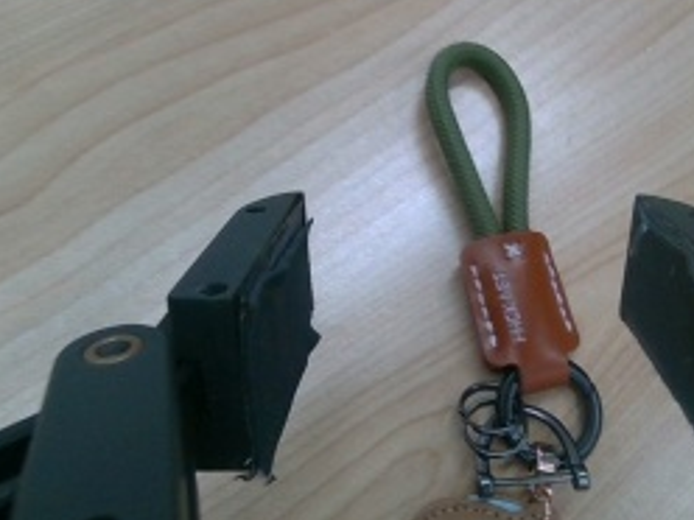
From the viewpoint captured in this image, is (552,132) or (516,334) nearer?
(516,334)

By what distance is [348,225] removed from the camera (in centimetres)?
16.5

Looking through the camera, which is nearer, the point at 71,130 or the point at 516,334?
the point at 516,334

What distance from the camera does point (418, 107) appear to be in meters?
0.18

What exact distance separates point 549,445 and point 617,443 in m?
0.02

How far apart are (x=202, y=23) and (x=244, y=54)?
0.02 m

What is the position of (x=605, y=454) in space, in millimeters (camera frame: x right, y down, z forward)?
(65, 49, 145)

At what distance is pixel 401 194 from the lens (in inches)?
6.65

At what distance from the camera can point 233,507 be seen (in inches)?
5.49

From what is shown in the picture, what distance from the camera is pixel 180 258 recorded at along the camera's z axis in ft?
0.53

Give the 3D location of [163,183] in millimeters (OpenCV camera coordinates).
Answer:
(-47, -20, 168)

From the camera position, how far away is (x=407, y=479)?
0.14m

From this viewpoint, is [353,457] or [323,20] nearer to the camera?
[353,457]

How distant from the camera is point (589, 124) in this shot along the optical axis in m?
0.18

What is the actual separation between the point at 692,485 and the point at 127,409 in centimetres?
13.9

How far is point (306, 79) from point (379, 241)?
0.06 metres

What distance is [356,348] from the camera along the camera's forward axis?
153mm

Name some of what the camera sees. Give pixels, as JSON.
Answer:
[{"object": "dark metal rings", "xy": [530, 423]}]
